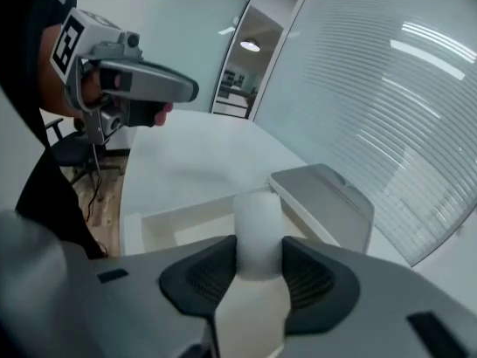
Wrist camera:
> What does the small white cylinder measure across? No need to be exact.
35mm
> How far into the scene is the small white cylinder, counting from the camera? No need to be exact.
94mm
